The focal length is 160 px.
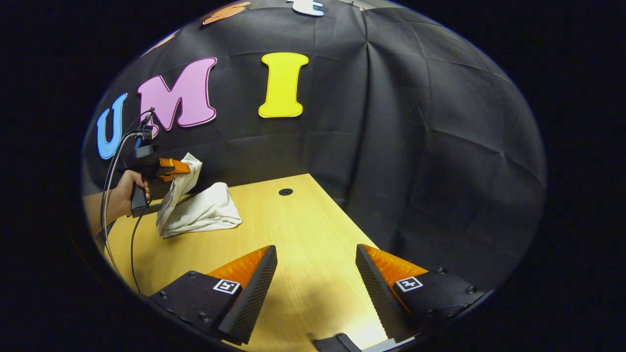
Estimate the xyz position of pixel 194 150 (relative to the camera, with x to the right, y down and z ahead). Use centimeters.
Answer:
(-42.6, -11.8, 43.1)

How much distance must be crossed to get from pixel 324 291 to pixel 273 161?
1.709 ft

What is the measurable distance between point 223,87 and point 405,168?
738mm

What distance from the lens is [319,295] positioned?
0.197 metres

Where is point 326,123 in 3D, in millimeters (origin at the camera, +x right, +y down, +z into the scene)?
(50, -254, 585)

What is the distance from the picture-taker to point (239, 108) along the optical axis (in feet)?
1.421

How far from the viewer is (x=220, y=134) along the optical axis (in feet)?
1.472

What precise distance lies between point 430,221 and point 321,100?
0.694 meters

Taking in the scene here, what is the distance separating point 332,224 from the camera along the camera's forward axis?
383mm

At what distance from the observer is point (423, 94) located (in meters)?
0.380

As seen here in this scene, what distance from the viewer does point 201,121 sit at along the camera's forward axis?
1.280 ft

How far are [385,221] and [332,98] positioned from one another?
0.661m

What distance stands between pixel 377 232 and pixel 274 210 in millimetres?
550

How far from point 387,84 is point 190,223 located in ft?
3.014

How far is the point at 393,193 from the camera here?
0.594 metres

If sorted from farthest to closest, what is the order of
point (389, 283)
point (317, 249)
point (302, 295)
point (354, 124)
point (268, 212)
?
point (354, 124) → point (268, 212) → point (317, 249) → point (302, 295) → point (389, 283)

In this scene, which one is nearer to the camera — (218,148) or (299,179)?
(218,148)

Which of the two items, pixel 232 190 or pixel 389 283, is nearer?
pixel 389 283

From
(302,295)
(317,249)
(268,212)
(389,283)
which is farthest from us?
(268,212)

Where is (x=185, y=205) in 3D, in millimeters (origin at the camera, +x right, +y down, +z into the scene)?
(-437, 99, 392)

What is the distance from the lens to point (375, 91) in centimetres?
51.7

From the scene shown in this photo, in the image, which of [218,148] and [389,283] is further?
[218,148]

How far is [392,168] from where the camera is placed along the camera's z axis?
0.565 metres
